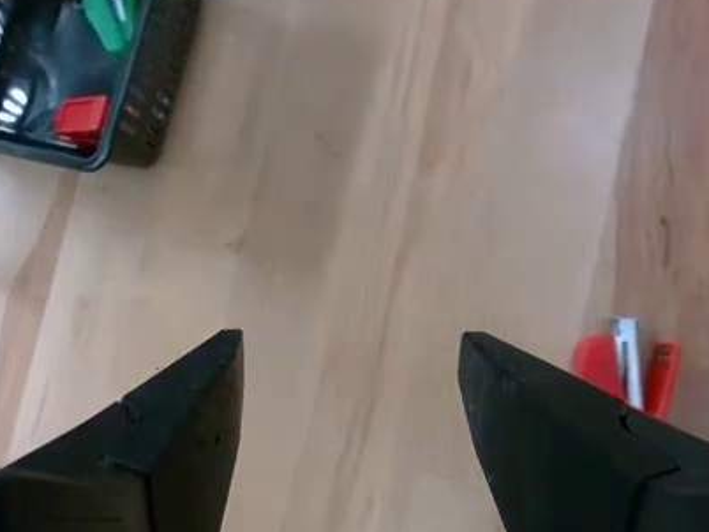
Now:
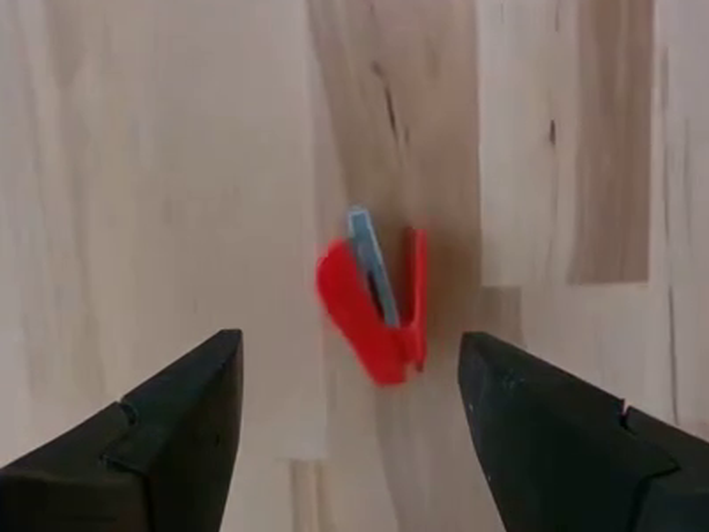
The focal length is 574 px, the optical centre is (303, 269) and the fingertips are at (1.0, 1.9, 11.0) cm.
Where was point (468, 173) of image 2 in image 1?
out of view
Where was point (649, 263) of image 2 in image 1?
out of view
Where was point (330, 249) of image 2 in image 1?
[590, 337]
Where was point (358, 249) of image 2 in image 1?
[616, 346]
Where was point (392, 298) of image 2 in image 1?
[638, 393]
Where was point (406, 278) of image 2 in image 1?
[651, 385]
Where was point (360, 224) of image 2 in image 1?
[622, 327]
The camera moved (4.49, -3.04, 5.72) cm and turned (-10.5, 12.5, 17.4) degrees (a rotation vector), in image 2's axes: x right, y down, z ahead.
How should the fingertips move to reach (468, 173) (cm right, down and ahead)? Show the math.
In image 1: out of view, so can't triangulate
Depth by eye ≈ 15.2 cm
Right of the camera = (x − centre x) × depth ÷ focal length = (468 − 303) × 15.2 ÷ 574 = 4.4 cm
Down from the camera = (y − centre y) × depth ÷ focal length = (173 − 269) × 15.2 ÷ 574 = -2.5 cm
From the fingertips = (right, down, depth) − fingertips = (4.4, -2.5, 15.2) − (1.0, 1.9, 11.0) = (3.4, -4.4, 4.2) cm
Would closing now pinch that exact spot? no
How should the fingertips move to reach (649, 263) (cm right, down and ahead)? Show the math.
In image 1: out of view, so can't triangulate
Depth by eye ≈ 15.1 cm
Right of the camera = (x − centre x) × depth ÷ focal length = (649 − 303) × 15.1 ÷ 574 = 9.1 cm
Down from the camera = (y − centre y) × depth ÷ focal length = (263 − 269) × 15.1 ÷ 574 = -0.2 cm
From the fingertips = (right, down, depth) − fingertips = (9.1, -0.2, 15.1) − (1.0, 1.9, 11.0) = (8.1, -2.1, 4.1) cm
Would closing now pinch that exact spot? no
